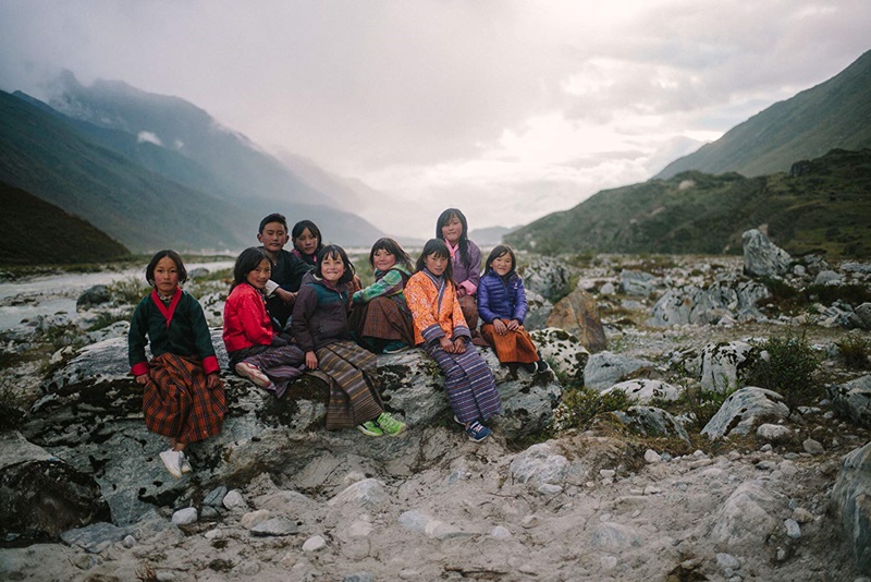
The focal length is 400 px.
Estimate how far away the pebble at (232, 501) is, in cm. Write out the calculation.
Edge pixels: (221, 502), (246, 502)
True size ≈ 22.9 cm
Size in the image = 246 − 221 = 25 px
Distance from the camera = focal length × true size / size in the image = 400 × 22.9 / 25 = 366.4 cm
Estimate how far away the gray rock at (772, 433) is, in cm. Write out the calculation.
Edge pixels: (756, 431), (792, 435)
True size ≈ 35.9 cm
Size in the image = √((792 − 756)² + (435 − 431)²) = 36 px
Distance from the camera = focal length × true size / size in the image = 400 × 35.9 / 36 = 398.9 cm
